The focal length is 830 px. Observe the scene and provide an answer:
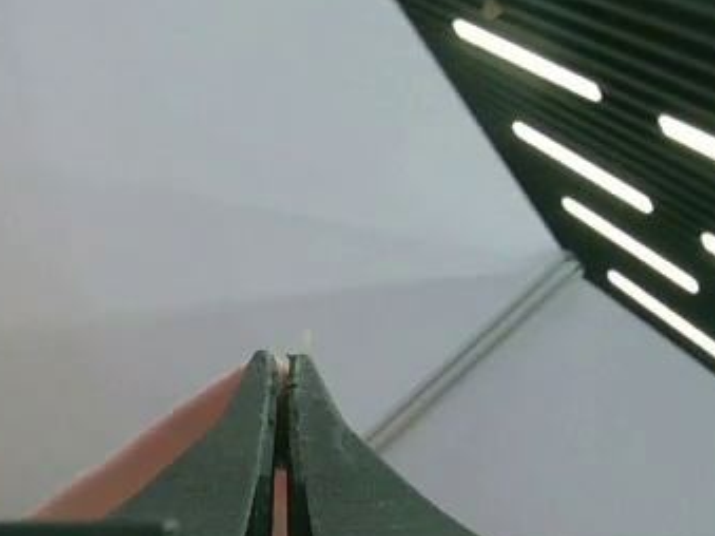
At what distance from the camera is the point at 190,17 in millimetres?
818

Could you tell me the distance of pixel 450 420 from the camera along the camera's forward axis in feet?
4.03

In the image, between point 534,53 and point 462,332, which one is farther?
point 534,53

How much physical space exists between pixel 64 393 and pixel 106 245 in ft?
0.66

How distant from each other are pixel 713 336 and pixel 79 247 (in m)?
2.79

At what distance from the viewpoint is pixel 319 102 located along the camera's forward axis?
36.80 inches

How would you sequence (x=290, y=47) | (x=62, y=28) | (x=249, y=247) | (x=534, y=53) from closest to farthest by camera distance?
1. (x=62, y=28)
2. (x=290, y=47)
3. (x=249, y=247)
4. (x=534, y=53)

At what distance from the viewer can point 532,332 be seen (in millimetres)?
1247

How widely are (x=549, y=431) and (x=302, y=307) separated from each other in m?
0.39

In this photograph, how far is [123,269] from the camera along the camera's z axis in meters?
0.92

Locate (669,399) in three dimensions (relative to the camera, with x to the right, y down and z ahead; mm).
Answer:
(416, 177, 1138)

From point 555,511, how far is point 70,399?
64.5 centimetres

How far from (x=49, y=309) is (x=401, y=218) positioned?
45.3 centimetres

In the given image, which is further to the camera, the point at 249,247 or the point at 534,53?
the point at 534,53

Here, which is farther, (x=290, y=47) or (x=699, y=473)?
(x=699, y=473)

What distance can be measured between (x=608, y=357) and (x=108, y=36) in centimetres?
80.1

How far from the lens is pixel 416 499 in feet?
0.29

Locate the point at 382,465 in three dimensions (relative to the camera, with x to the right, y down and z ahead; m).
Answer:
(0.003, 0.023, 0.098)

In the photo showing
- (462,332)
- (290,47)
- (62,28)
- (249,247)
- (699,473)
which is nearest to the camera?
(62,28)

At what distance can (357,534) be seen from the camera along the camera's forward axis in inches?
3.02

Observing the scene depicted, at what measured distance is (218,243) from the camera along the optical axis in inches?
38.03

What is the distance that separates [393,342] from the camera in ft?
3.89

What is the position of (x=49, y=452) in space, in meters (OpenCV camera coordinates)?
(-0.384, 0.230, 0.996)
